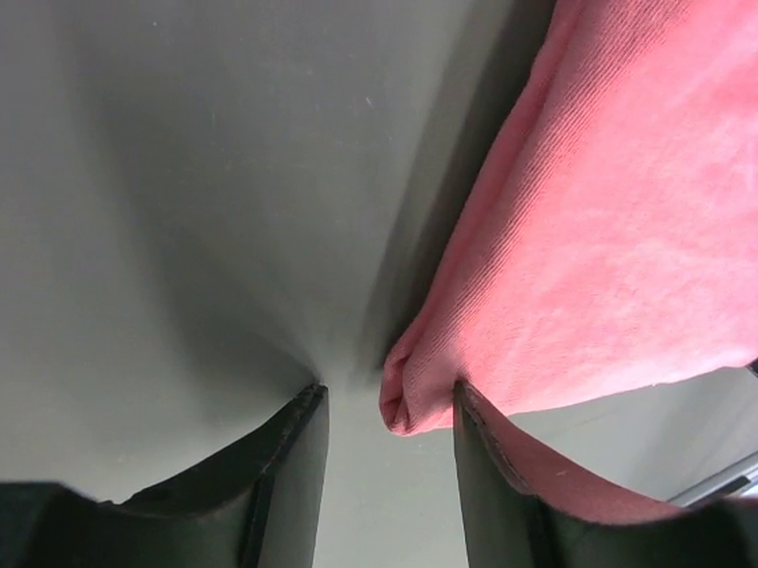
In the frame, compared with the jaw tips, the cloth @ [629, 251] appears higher.
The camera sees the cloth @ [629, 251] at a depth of 153 millimetres.
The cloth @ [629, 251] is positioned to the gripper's right.
